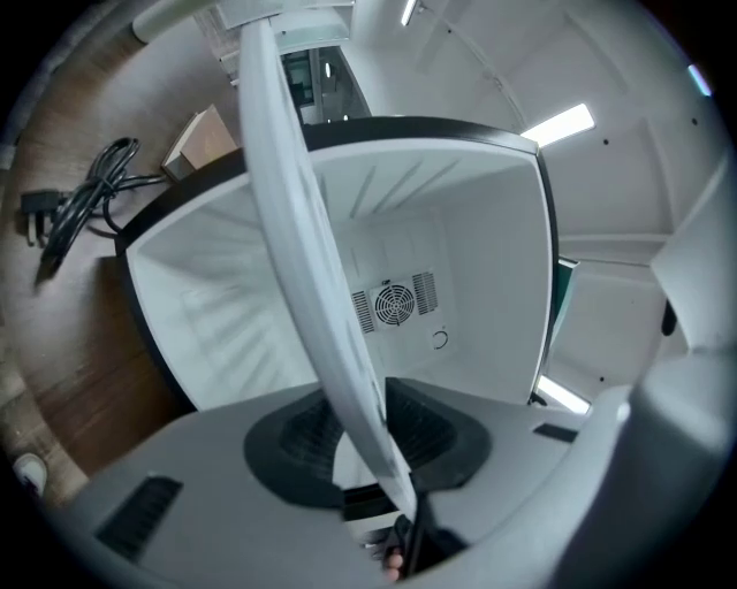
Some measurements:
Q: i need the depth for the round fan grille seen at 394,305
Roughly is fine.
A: 33 centimetres
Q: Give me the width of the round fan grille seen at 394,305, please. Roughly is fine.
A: 8 centimetres
